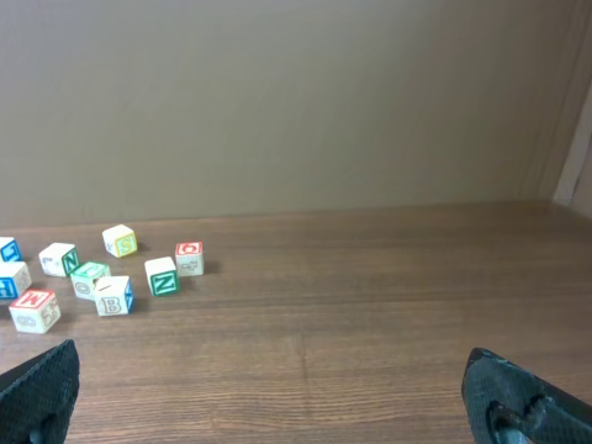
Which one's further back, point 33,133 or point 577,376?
point 33,133

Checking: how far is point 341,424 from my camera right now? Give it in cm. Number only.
29.5

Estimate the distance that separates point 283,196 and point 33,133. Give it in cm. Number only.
36.8

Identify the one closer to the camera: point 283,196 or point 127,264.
point 127,264

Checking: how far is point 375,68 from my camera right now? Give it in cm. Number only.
56.8

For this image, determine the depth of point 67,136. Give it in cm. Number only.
54.1

